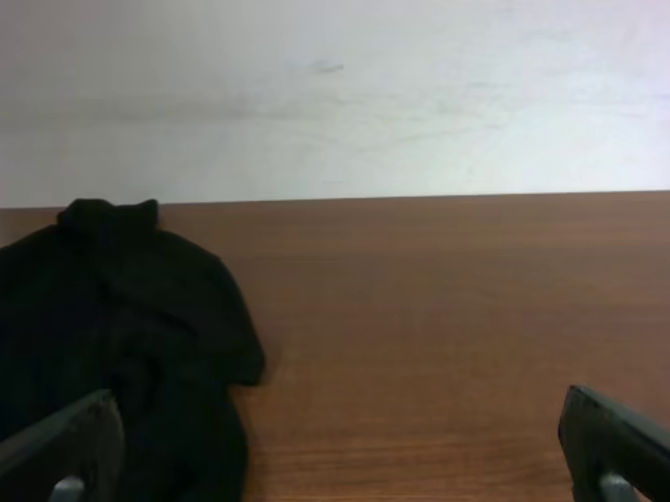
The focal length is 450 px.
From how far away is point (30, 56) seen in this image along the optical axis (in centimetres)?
55.6

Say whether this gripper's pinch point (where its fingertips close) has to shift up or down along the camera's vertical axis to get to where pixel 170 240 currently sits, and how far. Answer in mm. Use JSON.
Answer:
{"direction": "up", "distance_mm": 46}

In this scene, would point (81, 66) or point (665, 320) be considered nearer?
point (665, 320)

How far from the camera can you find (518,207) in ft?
1.90

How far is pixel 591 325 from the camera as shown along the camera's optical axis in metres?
0.37

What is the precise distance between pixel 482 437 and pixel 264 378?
6.20 inches

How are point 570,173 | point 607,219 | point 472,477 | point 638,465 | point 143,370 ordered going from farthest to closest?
point 570,173
point 607,219
point 143,370
point 472,477
point 638,465

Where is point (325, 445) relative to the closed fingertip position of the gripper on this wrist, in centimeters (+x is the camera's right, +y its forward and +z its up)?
(-0.7, 19.1, -8.9)

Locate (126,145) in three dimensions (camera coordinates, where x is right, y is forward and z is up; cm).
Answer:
(-27.8, 60.7, 14.0)

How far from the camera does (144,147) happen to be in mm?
607

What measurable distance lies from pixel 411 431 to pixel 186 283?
243 mm

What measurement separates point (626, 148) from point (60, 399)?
67.4cm

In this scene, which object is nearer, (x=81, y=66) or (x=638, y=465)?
(x=638, y=465)

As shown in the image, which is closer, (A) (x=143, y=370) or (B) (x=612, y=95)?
(A) (x=143, y=370)

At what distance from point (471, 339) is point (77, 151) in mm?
561

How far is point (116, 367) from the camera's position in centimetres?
33.2

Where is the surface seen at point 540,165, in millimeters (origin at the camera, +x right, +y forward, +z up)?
(275, 598, 115)

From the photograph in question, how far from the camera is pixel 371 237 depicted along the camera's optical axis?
524 mm

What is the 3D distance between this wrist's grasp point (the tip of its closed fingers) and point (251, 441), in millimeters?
222

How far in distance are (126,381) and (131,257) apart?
0.573ft

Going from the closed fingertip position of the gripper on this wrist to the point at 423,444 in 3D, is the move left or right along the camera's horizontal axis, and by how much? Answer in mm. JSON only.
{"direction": "right", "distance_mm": 55}

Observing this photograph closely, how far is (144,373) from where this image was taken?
1.064 ft

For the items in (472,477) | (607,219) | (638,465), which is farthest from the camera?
(607,219)

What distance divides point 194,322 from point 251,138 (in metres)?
0.31

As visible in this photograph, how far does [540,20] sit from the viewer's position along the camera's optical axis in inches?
20.18

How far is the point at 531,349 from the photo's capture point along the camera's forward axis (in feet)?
1.16

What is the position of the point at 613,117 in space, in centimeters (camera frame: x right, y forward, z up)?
(35.3, 56.3, 16.9)
